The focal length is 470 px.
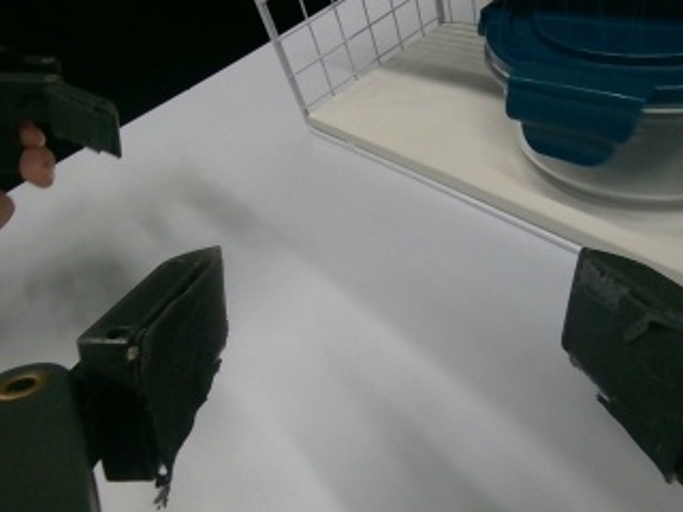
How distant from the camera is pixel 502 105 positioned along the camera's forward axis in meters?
0.29

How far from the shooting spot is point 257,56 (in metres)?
0.51

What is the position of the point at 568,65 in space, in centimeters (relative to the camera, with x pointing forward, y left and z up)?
(17.6, -8.7, 7.4)

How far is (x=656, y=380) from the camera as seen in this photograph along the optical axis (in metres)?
0.07

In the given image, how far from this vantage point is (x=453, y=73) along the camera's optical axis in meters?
0.33

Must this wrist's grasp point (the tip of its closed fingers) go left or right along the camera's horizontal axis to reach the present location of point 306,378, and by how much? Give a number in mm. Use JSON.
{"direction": "left", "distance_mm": 26}

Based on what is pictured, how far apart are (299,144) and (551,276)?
215 mm

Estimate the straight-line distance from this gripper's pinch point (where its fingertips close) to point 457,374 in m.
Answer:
0.10

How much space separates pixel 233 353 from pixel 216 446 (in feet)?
0.15

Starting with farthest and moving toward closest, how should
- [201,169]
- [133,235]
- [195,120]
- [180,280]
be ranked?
[195,120] > [201,169] > [133,235] > [180,280]

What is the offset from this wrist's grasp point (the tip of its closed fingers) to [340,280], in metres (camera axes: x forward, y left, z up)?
(0.132, 0.011, -0.006)

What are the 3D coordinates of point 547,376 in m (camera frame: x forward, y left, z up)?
(0.178, -0.080, -0.047)

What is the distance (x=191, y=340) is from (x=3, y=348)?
277 mm

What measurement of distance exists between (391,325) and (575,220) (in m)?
0.10

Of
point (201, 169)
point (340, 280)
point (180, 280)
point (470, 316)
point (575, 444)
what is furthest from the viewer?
point (201, 169)

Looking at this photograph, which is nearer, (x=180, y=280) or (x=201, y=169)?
(x=180, y=280)

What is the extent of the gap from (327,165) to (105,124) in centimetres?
14.8

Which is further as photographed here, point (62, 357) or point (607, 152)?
point (62, 357)

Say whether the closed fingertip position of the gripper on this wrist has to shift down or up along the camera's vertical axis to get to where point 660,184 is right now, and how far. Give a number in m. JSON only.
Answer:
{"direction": "up", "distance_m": 0.038}

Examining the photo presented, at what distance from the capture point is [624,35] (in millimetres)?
172

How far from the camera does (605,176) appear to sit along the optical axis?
21.2 centimetres

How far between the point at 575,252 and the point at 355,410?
0.406 ft

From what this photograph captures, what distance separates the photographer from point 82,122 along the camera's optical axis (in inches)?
8.45

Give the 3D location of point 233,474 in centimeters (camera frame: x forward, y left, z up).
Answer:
(18.7, 4.3, -8.8)

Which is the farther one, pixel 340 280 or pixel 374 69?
pixel 374 69

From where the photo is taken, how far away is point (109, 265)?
1.026ft

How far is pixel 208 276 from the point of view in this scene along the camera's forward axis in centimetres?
8.3
